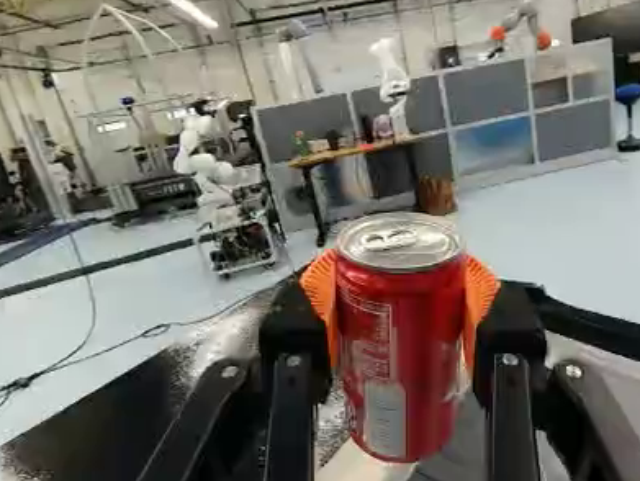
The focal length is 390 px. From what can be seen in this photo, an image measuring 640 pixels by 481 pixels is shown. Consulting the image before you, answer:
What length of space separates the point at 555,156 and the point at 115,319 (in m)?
3.963

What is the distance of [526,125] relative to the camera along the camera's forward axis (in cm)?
348.9

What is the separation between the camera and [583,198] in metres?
2.775

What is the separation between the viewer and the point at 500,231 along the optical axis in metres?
2.642

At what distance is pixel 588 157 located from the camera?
11.639 ft

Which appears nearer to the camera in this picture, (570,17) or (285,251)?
(285,251)

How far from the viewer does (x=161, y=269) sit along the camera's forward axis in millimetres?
3743

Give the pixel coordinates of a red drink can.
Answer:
(398,339)

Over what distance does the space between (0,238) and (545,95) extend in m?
8.025

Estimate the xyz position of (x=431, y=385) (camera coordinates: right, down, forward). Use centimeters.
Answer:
(5.0, 6.5, 17.5)

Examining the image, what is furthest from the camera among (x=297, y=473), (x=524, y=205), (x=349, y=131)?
(x=349, y=131)

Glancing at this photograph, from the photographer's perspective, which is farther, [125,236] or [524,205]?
[125,236]

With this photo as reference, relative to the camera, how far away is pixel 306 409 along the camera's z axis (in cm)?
12.0

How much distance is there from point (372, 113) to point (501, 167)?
1434mm

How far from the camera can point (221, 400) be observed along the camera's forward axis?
4.97 inches

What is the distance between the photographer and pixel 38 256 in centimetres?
535.1

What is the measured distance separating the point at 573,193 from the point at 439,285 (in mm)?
3451

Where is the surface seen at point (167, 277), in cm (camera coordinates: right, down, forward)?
(-116.4, 27.9, 348.8)
